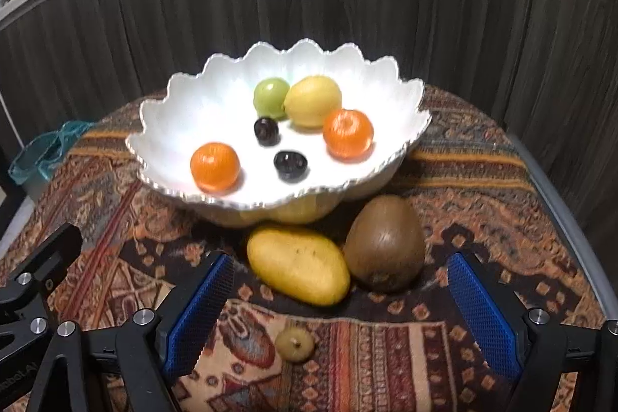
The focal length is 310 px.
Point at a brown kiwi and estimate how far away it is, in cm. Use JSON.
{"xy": [385, 243], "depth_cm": 17.4}
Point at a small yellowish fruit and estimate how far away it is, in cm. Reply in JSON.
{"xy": [295, 343], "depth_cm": 15.2}
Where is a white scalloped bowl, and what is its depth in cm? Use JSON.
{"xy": [176, 104], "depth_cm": 30.8}
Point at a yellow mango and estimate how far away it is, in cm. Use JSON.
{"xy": [298, 264], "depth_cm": 18.3}
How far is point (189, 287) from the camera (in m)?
0.083
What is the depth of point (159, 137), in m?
0.270
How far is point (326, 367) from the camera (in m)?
0.157
